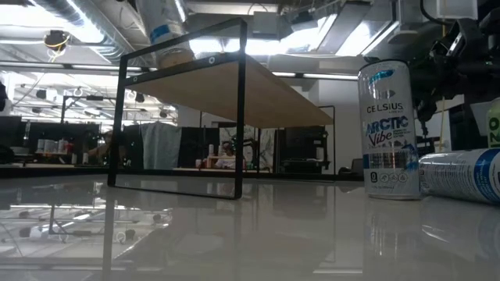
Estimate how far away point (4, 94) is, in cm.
41.2
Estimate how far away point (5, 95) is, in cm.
41.2
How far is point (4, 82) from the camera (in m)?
0.413
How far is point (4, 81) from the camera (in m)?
0.413
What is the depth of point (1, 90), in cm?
40.7
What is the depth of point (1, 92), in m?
0.407
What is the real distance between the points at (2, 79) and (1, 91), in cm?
2.0
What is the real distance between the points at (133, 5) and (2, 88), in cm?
25.1
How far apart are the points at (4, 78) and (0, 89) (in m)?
0.020
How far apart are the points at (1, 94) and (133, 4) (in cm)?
25.3
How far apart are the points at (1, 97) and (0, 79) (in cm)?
3.0
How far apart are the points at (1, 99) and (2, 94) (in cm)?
0.9
